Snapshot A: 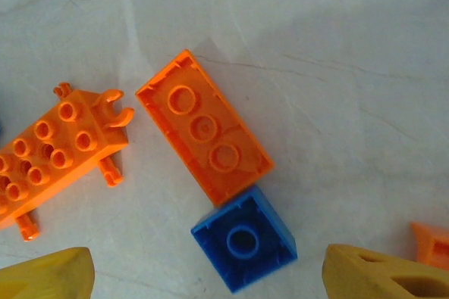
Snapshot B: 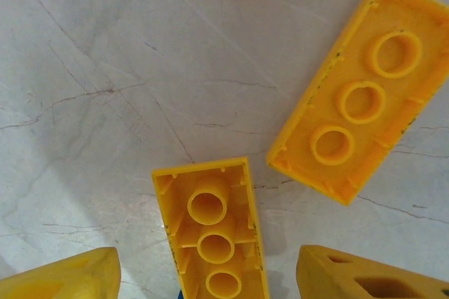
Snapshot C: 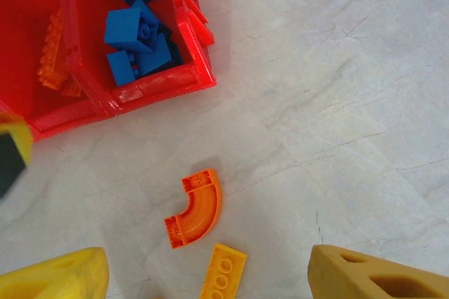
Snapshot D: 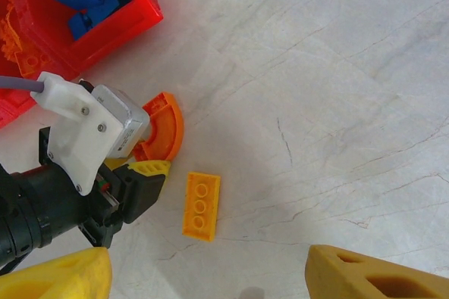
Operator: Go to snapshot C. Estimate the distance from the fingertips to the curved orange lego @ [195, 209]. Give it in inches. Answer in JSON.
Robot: {"result_in": 8.1}
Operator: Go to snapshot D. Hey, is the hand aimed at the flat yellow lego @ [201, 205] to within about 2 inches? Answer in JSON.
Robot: {"result": false}
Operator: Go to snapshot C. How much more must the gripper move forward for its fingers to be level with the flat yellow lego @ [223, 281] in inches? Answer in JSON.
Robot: {"result_in": 5.2}
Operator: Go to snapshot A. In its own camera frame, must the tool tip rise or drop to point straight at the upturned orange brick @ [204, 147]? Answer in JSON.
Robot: {"result": "up"}
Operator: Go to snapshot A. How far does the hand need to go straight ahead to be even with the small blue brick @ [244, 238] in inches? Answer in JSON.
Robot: {"result_in": 1.1}
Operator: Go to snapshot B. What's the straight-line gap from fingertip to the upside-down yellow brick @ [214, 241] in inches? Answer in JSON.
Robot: {"result_in": 0.6}
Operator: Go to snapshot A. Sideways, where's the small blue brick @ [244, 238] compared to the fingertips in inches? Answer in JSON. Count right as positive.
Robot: {"right_in": 0.6}
